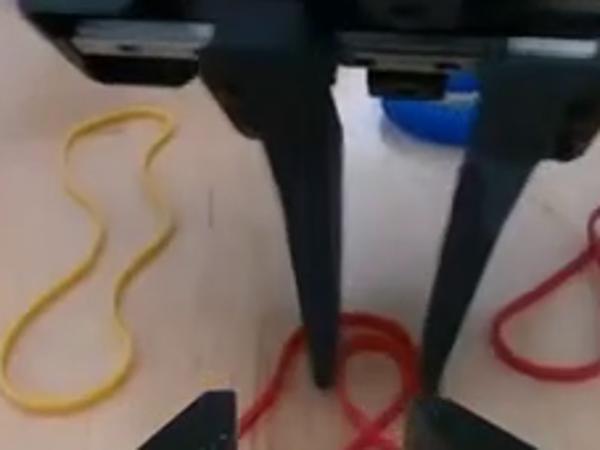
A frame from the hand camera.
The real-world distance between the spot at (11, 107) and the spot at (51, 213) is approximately 83 mm.
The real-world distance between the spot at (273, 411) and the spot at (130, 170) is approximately 123 mm.
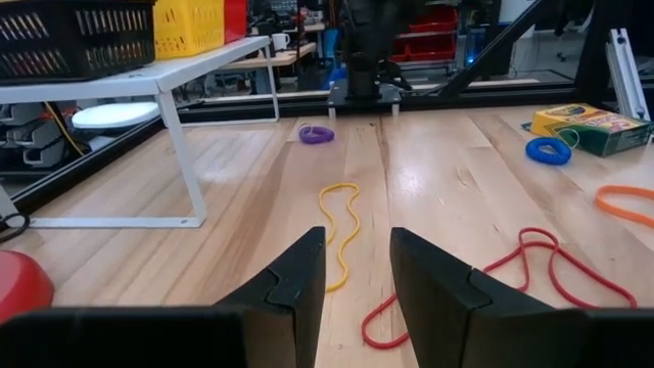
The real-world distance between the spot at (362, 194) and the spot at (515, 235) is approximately 142 mm.
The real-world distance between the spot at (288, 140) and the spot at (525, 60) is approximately 3908 mm.
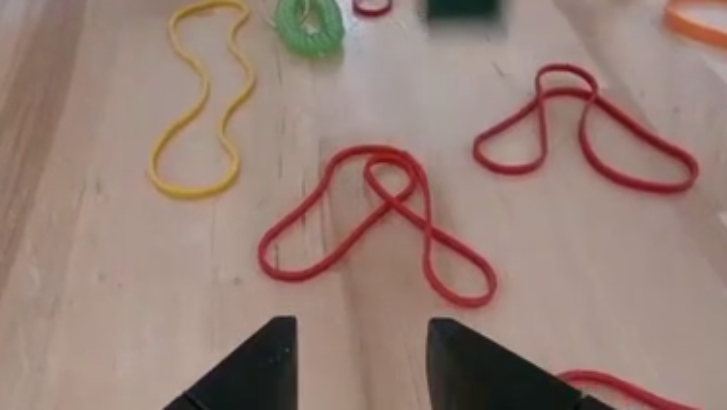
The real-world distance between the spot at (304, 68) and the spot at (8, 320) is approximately 169 mm.
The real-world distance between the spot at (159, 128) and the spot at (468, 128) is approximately 130 mm.
